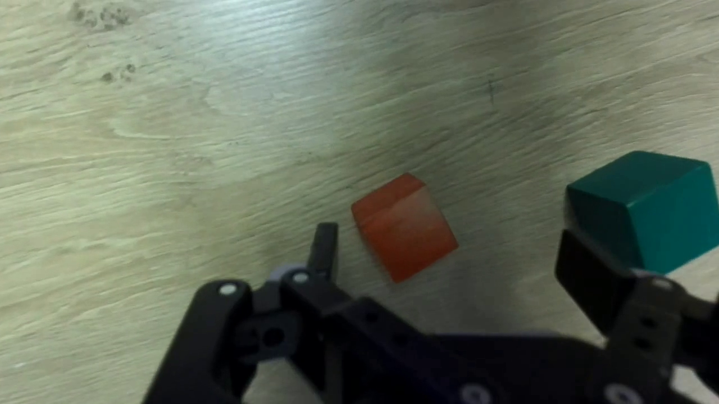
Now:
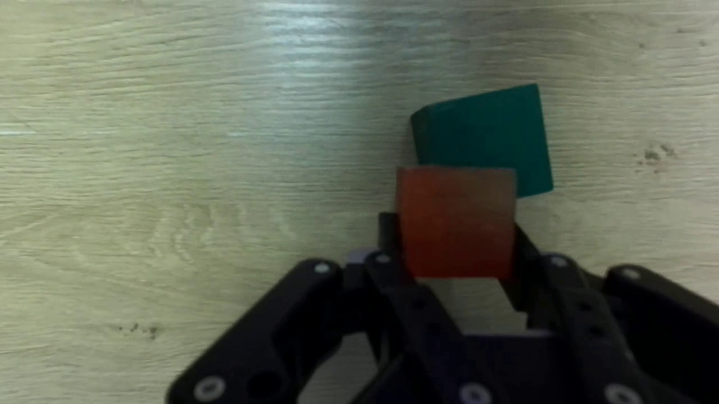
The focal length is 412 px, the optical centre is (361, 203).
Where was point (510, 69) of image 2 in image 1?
[639, 123]
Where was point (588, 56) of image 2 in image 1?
[701, 93]
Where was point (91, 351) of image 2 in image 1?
out of view
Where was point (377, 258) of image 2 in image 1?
on the gripper
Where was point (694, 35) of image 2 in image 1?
out of view
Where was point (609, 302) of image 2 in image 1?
on the gripper
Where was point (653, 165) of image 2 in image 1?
out of view
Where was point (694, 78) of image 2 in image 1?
out of view
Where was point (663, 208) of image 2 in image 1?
out of view
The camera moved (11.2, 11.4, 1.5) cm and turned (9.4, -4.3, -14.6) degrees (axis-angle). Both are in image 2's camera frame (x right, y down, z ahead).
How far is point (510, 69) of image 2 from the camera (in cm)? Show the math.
In image 1: (639, 123)
Lens distortion: small
Without the rotation = (639, 123) rotated by (-9.4, 4.3, 14.6) degrees = (688, 268)
Disparity in y = 268 − 69 = 199 px
Pixels from centre = 268 − 203 = 65 px
Depth = (focal length × move down − pixels from centre × move ahead) ÷ disparity = (412 × 11.4 − 65 × 1.5) ÷ 199 = (4696.8 − 97.5) ÷ 199 = 4599.3 ÷ 199 = 23.1 cm
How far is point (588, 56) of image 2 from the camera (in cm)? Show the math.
In image 1: (701, 93)
Lens distortion: small
Without the rotation = (701, 93) rotated by (-9.4, 4.3, 14.6) degrees = (761, 254)
Disparity in y = 254 − 56 = 198 px
Pixels from centre = 254 − 203 = 51 px
Depth = (focal length × move down − pixels from centre × move ahead) ÷ disparity = (412 × 11.4 − 51 × 1.5) ÷ 198 = (4696.8 − 76.5) ÷ 198 = 4620.3 ÷ 198 = 23.3 cm
